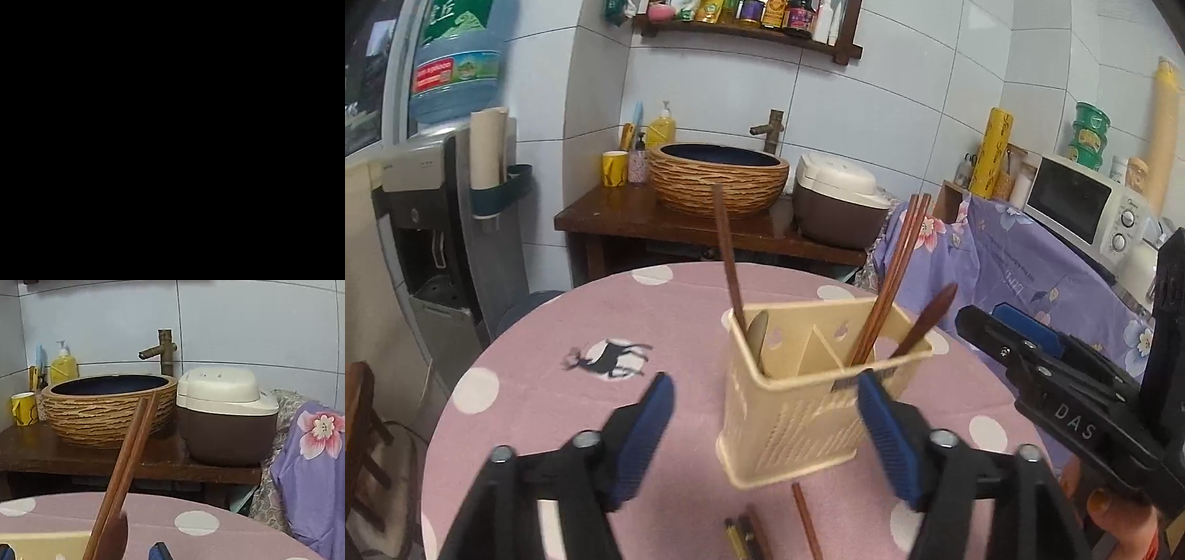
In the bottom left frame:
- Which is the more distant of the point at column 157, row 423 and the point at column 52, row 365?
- the point at column 52, row 365
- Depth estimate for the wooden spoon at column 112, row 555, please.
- 16.6 centimetres
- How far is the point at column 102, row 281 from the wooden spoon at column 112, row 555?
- 106.9 centimetres
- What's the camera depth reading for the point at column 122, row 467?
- 20.8 centimetres
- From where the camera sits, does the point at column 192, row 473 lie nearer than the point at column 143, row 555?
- no
